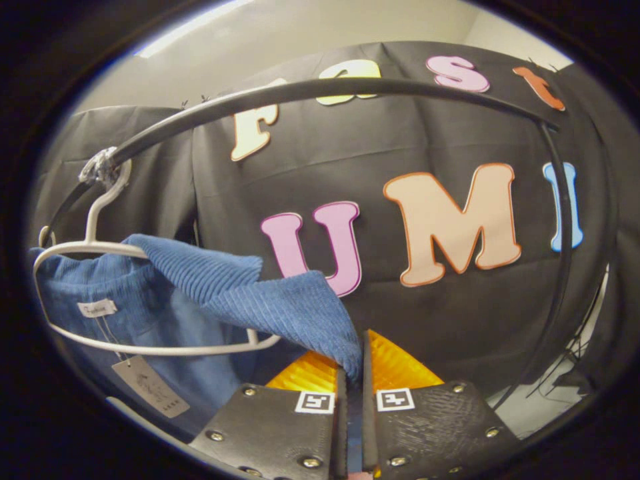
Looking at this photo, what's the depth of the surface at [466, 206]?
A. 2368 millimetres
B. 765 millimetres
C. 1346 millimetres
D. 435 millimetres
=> D. 435 millimetres
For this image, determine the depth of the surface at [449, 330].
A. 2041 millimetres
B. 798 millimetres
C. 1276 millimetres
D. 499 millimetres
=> D. 499 millimetres
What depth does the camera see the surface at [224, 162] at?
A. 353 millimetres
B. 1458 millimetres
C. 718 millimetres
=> C. 718 millimetres
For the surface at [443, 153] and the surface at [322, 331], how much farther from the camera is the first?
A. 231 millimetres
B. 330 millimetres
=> B. 330 millimetres
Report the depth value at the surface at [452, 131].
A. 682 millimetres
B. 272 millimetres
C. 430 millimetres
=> C. 430 millimetres
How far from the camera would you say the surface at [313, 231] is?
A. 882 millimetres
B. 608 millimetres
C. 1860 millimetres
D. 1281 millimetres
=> B. 608 millimetres
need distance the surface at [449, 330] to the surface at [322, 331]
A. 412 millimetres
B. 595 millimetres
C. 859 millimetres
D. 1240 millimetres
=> B. 595 millimetres
